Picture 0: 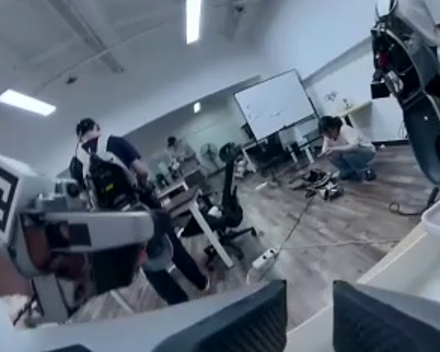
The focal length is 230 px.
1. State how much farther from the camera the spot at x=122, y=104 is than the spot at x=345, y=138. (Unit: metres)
~2.77m
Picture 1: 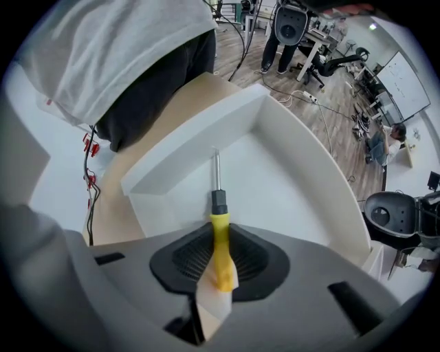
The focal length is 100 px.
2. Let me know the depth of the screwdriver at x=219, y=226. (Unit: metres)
~0.10m
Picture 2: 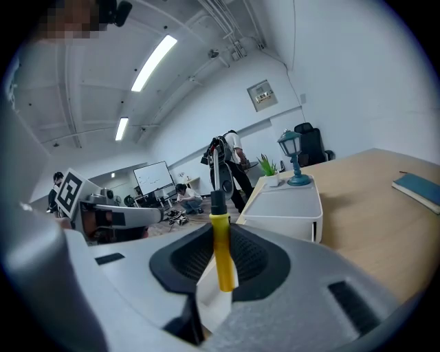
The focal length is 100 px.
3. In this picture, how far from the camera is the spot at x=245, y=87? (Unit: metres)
~1.78m
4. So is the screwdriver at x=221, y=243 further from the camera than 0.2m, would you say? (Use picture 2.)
nope
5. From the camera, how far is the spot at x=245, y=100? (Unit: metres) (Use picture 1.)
~0.09m
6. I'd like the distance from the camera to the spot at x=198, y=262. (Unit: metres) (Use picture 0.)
~2.63m
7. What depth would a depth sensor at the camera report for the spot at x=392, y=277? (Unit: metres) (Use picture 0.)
~0.19m
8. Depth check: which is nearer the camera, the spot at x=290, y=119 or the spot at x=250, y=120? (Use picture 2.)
the spot at x=290, y=119
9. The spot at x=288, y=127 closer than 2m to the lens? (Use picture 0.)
nope
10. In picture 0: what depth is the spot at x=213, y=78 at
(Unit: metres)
~4.80m
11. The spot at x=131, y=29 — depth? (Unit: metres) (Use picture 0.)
~3.59m
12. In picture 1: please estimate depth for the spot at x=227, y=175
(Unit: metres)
~0.13m
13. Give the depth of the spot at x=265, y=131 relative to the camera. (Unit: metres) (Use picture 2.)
~1.93m
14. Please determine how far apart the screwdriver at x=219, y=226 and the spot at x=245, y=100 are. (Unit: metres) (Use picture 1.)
~0.13m
